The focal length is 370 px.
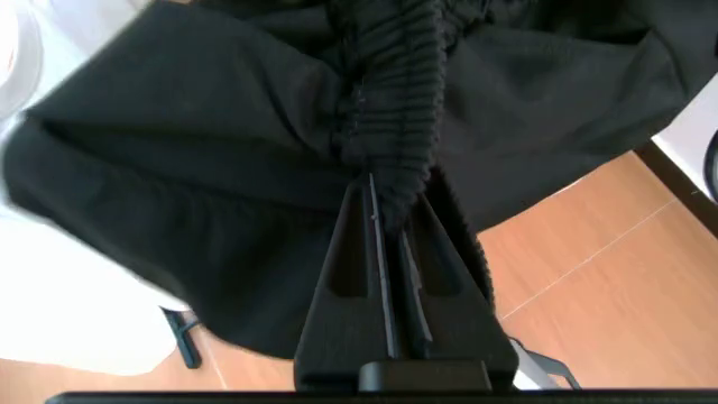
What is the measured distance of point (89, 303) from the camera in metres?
0.368

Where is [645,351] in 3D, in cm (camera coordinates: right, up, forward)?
(88.2, -45.6, 111.0)

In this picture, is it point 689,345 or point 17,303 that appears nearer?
point 17,303

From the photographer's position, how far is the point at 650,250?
1217mm

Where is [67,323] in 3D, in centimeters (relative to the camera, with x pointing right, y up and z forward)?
(-27.9, -11.5, 34.4)

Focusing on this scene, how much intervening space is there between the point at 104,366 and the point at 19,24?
353 millimetres

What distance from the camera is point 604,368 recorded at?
1096 mm

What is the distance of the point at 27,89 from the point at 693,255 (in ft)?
5.557

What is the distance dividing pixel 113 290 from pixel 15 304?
4.55 inches

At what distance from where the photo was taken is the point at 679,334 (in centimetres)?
112.4

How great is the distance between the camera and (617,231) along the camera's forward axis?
124.1 cm

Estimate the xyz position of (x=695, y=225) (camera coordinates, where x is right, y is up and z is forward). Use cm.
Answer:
(115.1, -7.4, 123.8)

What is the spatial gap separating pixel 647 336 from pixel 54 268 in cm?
146.8

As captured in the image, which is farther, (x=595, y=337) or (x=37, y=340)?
(x=595, y=337)

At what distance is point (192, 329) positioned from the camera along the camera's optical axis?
1.160 meters

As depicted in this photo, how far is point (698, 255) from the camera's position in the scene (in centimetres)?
120.5

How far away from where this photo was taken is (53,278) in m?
0.328

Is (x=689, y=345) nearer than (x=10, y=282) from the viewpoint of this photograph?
No

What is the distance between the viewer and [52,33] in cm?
37.1

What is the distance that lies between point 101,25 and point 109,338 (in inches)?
14.77

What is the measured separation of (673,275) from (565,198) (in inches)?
16.04
